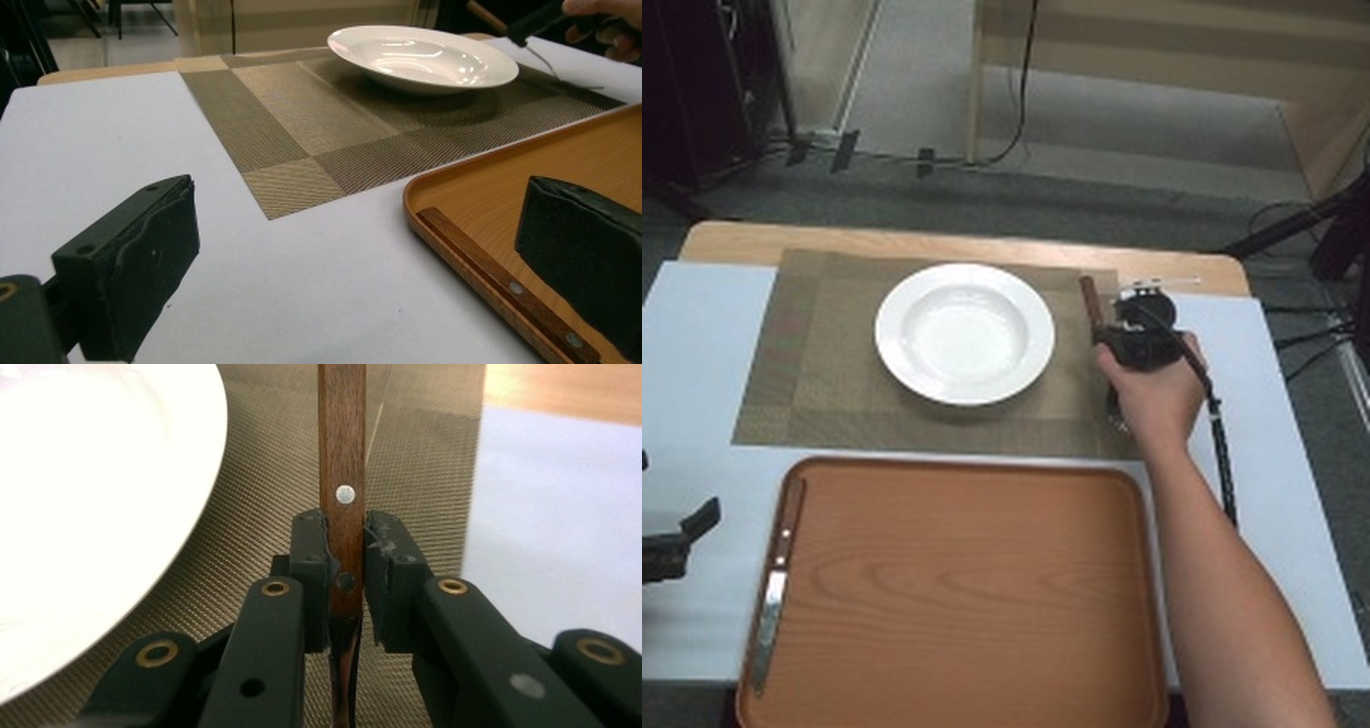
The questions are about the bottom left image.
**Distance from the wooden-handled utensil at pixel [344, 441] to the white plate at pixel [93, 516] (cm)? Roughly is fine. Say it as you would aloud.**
fourteen centimetres

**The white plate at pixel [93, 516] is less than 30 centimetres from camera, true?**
yes

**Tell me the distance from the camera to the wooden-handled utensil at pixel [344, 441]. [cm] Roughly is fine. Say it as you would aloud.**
nine centimetres

